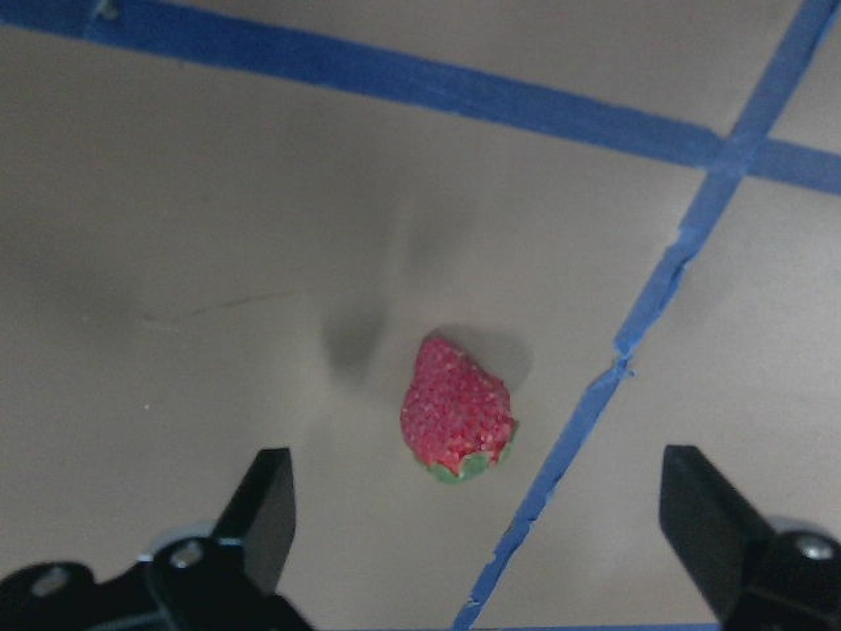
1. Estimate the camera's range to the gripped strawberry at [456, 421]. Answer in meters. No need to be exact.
About 0.15m.
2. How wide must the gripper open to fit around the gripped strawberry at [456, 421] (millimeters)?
About 30mm.
